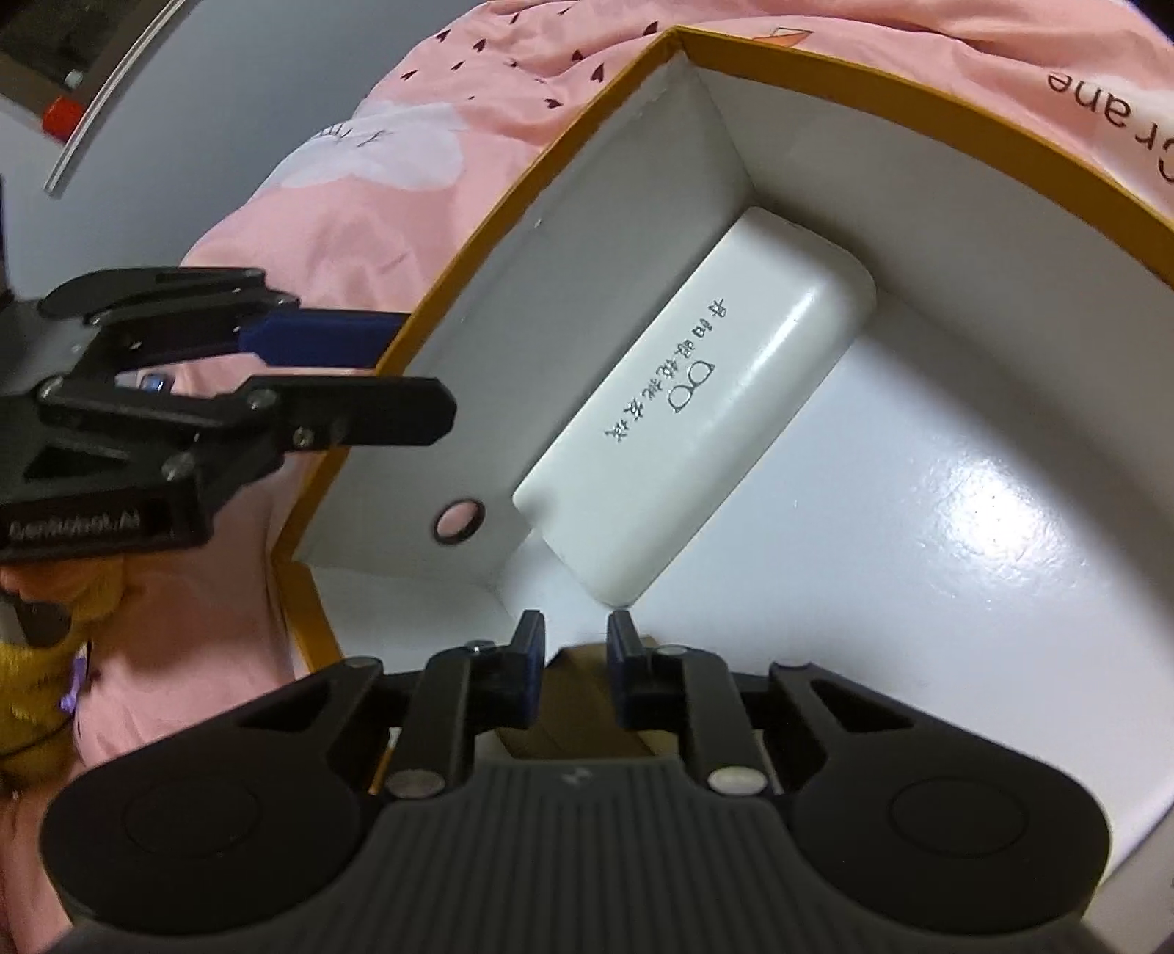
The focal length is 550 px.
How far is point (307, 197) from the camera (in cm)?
26.1
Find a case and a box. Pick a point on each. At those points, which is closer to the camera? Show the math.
Case: at (704, 396), depth ≈ 19.2 cm
Box: at (916, 96), depth ≈ 8.4 cm
Depths: 8.4 < 19.2
Answer: box
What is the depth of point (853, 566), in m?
0.18
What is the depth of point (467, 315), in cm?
15.5
